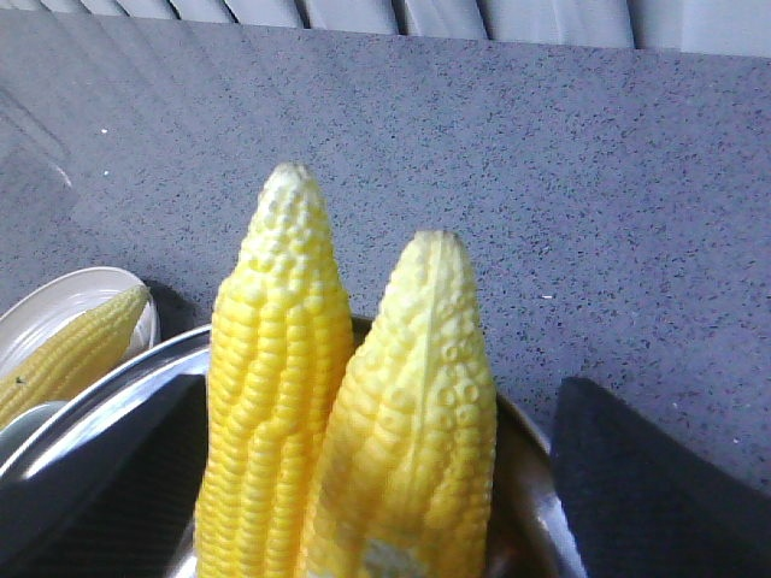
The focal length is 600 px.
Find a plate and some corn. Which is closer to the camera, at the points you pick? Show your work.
Plate: at (49, 307), depth ~ 48.1 cm
Corn: at (402, 478), depth ~ 13.8 cm
Comparison: 13.8 < 48.1
Closer to the camera: corn
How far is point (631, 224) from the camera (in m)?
0.347
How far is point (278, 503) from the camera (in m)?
0.175
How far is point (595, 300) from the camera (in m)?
0.327
